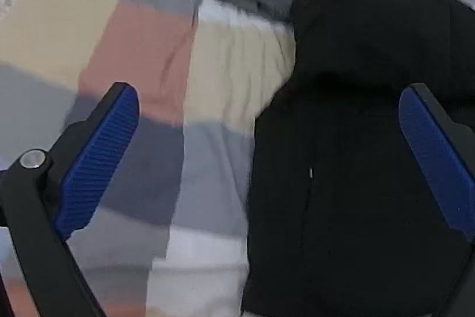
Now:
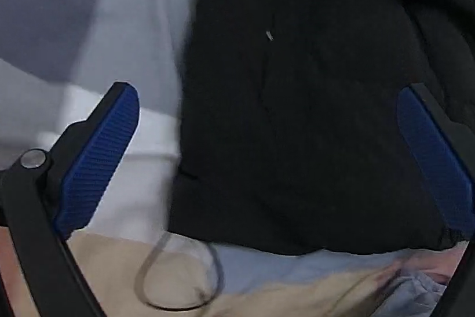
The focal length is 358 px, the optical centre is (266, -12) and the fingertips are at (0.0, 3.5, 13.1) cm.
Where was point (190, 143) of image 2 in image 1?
[253, 251]
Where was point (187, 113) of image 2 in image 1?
[251, 235]
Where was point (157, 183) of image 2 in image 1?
[234, 284]
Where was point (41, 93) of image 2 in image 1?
[149, 233]
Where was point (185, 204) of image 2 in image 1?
[252, 293]
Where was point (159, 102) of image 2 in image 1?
[233, 231]
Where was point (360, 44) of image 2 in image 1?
[387, 162]
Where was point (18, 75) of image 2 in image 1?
[130, 222]
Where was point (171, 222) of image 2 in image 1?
[243, 304]
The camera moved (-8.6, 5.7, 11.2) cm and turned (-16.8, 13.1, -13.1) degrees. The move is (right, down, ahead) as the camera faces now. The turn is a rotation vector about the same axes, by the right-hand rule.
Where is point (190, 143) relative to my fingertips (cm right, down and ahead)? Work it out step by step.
In image 1: (253, 251)
Lens distortion: too large to triangulate
Estimated depth ≈ 24.8 cm
Right of the camera ≈ -5.7 cm
Down from the camera ≈ 11.7 cm
From the fingertips = (right, down, depth) - fingertips = (-5.7, 11.7, 24.8) - (0.0, 3.5, 13.1) = (-5.7, 8.2, 11.7) cm
If I closed now, would that point be between the fingertips? no
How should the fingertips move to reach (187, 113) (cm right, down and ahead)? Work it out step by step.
In image 1: (251, 235)
Lens distortion: too large to triangulate
Estimated depth ≈ 26.5 cm
Right of the camera ≈ -6.2 cm
Down from the camera ≈ 9.8 cm
From the fingertips = (right, down, depth) - fingertips = (-6.2, 9.8, 26.5) - (0.0, 3.5, 13.1) = (-6.2, 6.3, 13.4) cm
If I closed now, would that point be between the fingertips? no
